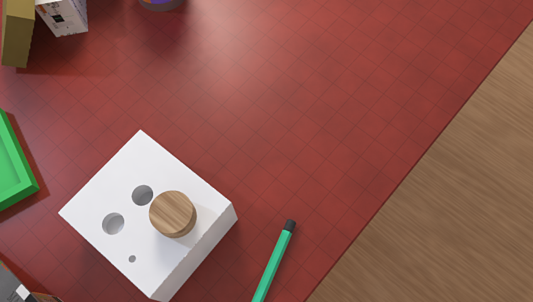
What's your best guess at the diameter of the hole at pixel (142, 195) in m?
Around 0.021 metres

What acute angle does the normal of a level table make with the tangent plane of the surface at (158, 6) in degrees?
Around 0 degrees

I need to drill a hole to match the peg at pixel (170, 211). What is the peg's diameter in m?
Around 0.038 metres

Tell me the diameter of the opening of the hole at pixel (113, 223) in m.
Around 0.021 metres

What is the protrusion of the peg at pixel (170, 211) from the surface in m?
Around 0.021 metres

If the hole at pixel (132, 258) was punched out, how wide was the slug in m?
Around 0.007 metres

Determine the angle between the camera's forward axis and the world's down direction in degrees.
Around 22 degrees

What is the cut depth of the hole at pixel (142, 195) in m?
Around 0.022 metres

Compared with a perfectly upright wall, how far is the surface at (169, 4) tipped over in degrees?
Around 0 degrees

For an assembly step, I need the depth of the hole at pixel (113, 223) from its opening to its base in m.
Around 0.012 metres

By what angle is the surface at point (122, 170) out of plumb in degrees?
Around 90 degrees

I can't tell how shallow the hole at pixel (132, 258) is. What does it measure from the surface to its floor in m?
Around 0.004 metres

